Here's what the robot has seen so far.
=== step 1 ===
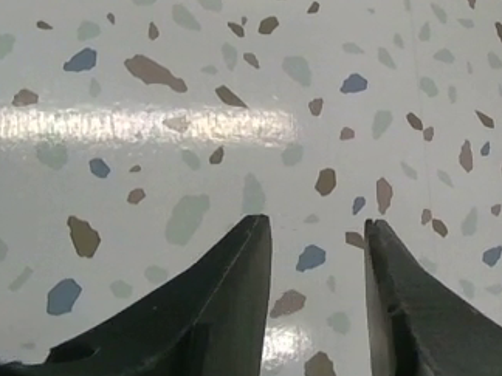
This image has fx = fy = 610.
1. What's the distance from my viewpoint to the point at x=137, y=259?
~0.29 metres
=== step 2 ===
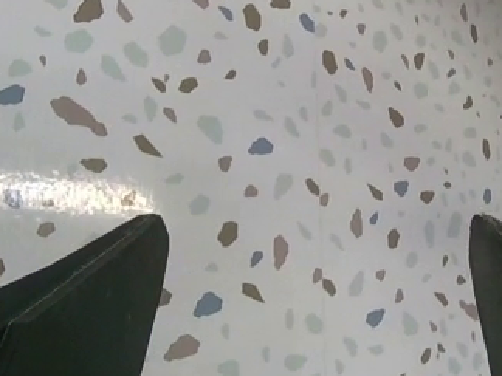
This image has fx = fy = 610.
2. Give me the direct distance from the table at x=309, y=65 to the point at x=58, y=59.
~0.17 metres
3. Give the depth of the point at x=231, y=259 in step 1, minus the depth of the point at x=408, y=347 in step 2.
-0.32 metres
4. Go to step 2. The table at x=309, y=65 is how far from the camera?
~0.42 metres
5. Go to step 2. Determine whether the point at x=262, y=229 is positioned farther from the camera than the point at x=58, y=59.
Yes
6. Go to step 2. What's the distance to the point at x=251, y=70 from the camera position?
~0.39 metres
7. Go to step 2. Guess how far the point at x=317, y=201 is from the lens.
~0.41 metres
